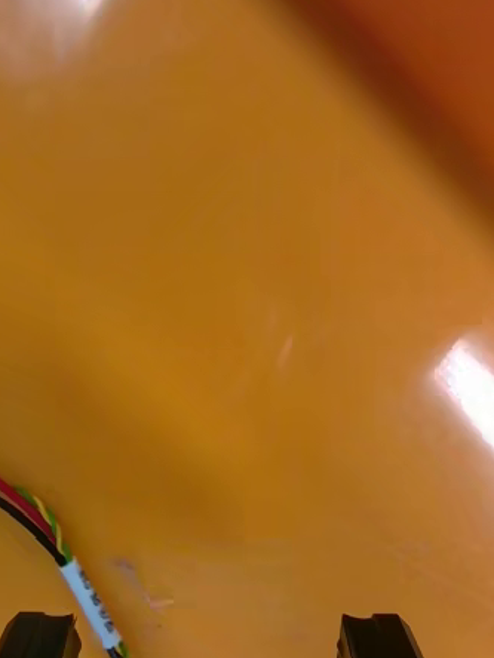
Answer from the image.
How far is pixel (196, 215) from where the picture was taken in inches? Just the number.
5.0
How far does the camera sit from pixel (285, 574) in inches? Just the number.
5.5
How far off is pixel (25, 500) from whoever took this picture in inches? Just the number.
5.1
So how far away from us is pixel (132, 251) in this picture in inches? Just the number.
4.9
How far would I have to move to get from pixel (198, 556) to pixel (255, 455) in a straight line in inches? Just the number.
1.1
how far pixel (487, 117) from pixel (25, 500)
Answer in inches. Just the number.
5.1
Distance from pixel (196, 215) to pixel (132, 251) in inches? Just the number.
0.6
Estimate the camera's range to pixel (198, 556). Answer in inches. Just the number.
5.4
